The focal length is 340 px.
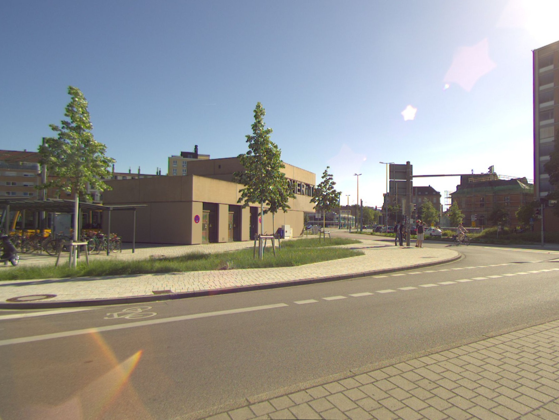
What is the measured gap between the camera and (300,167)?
39590 millimetres

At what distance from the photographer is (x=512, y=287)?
7.33m

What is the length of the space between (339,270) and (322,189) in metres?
17.4

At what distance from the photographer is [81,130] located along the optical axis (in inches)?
468

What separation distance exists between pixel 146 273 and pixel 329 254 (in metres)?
7.56

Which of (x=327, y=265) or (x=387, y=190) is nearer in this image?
(x=327, y=265)

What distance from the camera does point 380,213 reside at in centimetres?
6111

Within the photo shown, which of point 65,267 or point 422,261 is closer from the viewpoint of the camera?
point 65,267

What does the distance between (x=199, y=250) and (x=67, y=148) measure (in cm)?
807

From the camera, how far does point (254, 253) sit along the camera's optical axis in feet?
48.6

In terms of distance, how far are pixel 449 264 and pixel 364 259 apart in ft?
10.2

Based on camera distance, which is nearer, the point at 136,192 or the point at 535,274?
the point at 535,274

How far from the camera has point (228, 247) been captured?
21.4 m

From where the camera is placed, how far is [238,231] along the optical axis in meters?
28.7

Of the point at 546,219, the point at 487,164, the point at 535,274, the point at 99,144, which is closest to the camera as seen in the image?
the point at 535,274

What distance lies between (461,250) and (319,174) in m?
11.7

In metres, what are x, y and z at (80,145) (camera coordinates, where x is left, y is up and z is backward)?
(6.75, 2.09, -12.18)

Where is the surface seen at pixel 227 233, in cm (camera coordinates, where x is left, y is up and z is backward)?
(414, -183, -2784)

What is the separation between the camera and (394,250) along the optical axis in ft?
58.9

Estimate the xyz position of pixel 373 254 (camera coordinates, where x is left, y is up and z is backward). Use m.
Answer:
(-4.40, -1.98, -15.84)

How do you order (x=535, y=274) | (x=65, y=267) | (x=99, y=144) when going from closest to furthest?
1. (x=535, y=274)
2. (x=65, y=267)
3. (x=99, y=144)

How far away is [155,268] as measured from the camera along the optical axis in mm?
11213

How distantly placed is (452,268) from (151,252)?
14302 millimetres
